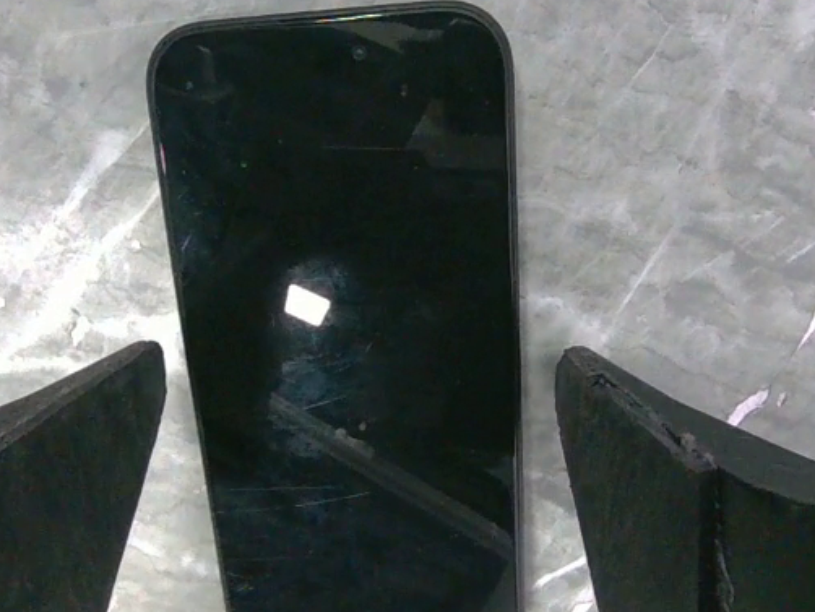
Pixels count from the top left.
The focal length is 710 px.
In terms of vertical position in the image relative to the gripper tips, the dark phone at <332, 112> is further up.
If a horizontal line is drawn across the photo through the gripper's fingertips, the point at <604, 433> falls below it.
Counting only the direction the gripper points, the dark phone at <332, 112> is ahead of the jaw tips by 0.029 m.
